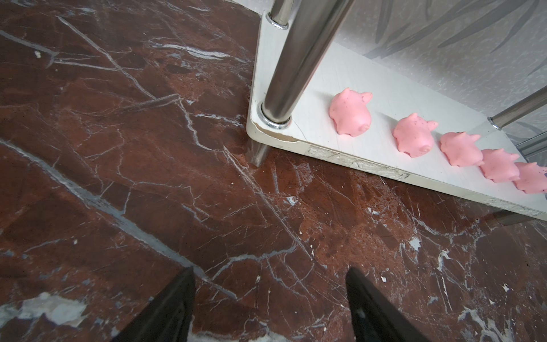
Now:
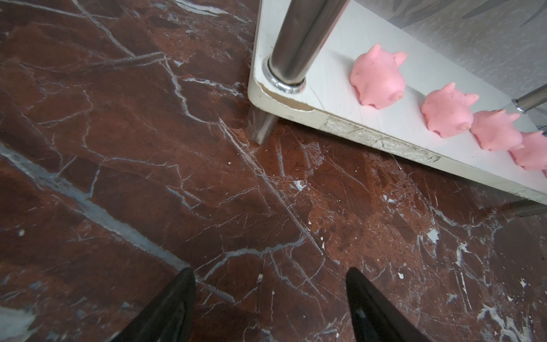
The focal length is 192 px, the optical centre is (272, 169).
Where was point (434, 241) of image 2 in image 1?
[416, 248]
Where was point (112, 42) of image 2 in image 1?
[138, 88]
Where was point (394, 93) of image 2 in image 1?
[361, 126]
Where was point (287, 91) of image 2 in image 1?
[276, 127]
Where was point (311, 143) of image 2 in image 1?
[302, 164]
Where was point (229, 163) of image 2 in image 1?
[232, 183]
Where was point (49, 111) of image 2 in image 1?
[92, 147]
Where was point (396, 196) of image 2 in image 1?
[379, 208]
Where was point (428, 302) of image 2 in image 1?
[409, 303]
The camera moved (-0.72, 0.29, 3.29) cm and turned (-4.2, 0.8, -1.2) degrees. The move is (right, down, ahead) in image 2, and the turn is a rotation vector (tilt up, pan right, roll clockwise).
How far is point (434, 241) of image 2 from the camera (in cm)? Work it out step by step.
Match in image 1: (416, 248)
Lens distortion: small
Corrected for the turn = (416, 248) rotated by (4.2, -0.8, 1.2) degrees = (407, 234)
Parallax in x = 407 - 434 = -27 px
Pixels from centre = 407 - 272 = 135 px
Depth = (focal length * move right - pixels from centre * move ahead) / parallax = (192 * (-0.72) - 135 * 3.29) / (-27) = (-138.24 - 444.15) / (-27) = -582.39 / (-27) = 21.6 cm
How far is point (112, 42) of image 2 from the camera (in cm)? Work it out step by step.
Match in image 1: (138, 88)
Lens distortion: small, but non-square pixels can throw off triangulation
Estimated depth ≈ 16.4 cm
